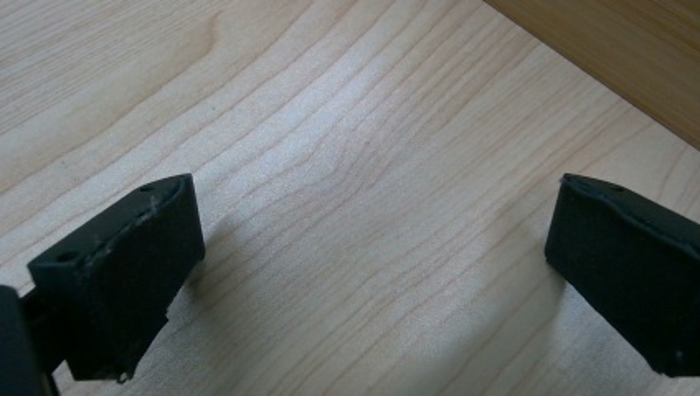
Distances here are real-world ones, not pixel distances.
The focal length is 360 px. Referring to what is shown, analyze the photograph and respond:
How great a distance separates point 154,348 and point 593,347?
0.106 m

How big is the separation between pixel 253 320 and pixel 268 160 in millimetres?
44

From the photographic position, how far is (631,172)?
10.3 centimetres

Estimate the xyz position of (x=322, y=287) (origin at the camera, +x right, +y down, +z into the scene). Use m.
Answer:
(-0.007, 0.023, 0.091)

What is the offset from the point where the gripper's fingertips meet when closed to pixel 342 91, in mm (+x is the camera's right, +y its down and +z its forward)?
(-12, -36, 1)

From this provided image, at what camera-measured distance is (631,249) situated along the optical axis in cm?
6.5

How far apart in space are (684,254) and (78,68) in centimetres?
16.1

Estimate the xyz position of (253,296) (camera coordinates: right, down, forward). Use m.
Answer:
(-0.024, 0.025, 0.090)

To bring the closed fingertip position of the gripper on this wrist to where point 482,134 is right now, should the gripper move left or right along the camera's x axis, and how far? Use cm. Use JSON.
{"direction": "right", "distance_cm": 3.0}

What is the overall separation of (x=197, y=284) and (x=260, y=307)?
0.057ft

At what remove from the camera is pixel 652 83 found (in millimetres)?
103

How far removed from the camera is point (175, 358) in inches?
3.33

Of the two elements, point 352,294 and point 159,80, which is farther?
point 159,80

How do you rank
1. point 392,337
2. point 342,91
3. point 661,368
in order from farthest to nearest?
point 342,91, point 392,337, point 661,368

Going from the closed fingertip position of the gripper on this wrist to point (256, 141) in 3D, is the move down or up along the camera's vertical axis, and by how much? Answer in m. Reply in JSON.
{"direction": "up", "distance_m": 0.019}

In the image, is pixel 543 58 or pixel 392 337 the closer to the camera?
pixel 392 337

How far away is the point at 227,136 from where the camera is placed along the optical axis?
10.7 cm

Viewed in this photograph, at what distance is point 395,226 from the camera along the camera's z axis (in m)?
0.097

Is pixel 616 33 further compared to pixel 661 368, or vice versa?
pixel 616 33

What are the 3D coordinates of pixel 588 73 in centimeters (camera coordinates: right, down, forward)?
(7.8, -4.1, 11.6)

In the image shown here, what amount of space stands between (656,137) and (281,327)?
122mm

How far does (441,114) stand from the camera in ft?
0.360

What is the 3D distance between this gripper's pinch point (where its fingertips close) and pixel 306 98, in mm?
41

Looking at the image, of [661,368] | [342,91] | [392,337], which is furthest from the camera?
[342,91]

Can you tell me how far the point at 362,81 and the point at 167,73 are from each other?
6.3cm

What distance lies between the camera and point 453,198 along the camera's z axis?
10.0cm

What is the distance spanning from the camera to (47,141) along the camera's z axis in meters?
0.106
